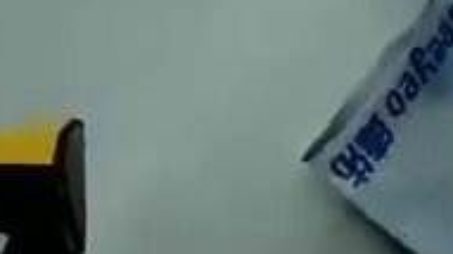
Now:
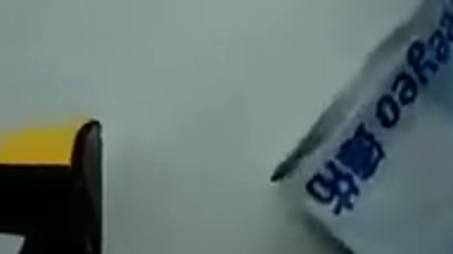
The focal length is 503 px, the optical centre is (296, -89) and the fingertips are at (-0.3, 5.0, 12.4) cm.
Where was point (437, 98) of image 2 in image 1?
[437, 92]
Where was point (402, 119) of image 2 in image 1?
[407, 109]
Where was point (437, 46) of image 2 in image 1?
[435, 50]
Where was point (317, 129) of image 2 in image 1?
[339, 117]
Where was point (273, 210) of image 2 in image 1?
[303, 186]
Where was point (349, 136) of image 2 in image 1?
[365, 123]
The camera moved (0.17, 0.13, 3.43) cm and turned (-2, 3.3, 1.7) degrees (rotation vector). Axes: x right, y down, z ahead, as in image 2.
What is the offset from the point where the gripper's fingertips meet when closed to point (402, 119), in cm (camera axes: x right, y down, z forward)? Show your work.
Same point in image 1: (407, 109)
Lens distortion: noticeable, but triangulation still works here
Without the rotation = (407, 109) rotated by (2, -3.3, -1.7) degrees = (381, 84)
Disparity in y = 84 - 119 = -35 px
Pixels from centre = 84 - (-89) = 173 px
Depth = (focal length * move down - pixels from centre * move ahead) / disparity = (503 * 0.13 - 173 * 3.43) / (-35) = (65.39 - 593.39) / (-35) = -528 / (-35) = 15.1 cm
Right of the camera ~ 3.4 cm
Down from the camera ~ 6.8 cm
Offset = (right, down, depth) - fingertips = (3.4, 6.8, 15.1) - (-0.3, 5.0, 12.4) = (3.7, 1.8, 2.7) cm
Between the fingers? no
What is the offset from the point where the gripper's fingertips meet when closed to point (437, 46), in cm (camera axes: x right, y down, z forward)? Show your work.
Same point in image 1: (435, 50)
Lens distortion: too large to triangulate
Estimated depth ~ 16.2 cm
Right of the camera ~ 4.8 cm
Down from the camera ~ 4.6 cm
Offset = (right, down, depth) - fingertips = (4.8, 4.6, 16.2) - (-0.3, 5.0, 12.4) = (5.1, -0.4, 3.8) cm
Between the fingers? no
